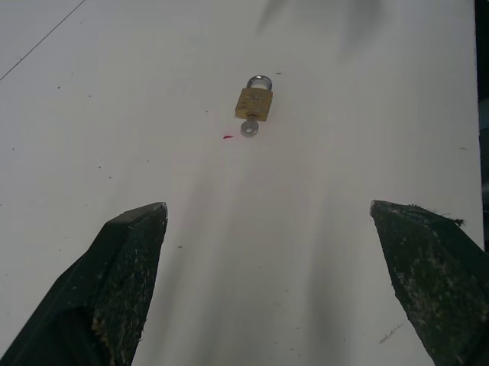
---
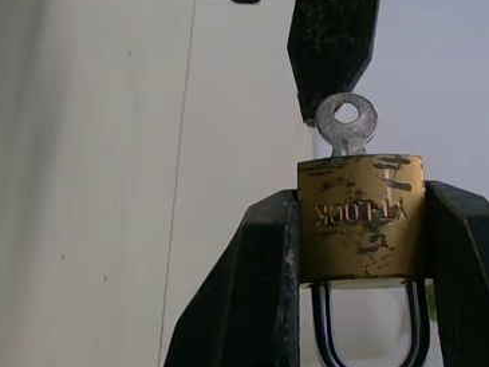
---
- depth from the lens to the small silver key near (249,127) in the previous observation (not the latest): 21.3 cm
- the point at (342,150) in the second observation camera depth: 10.4 cm
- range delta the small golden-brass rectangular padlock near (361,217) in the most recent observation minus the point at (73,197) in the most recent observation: -14.4 cm
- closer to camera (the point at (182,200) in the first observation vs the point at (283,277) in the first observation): the point at (283,277) in the first observation
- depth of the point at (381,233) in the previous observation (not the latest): 9.9 cm
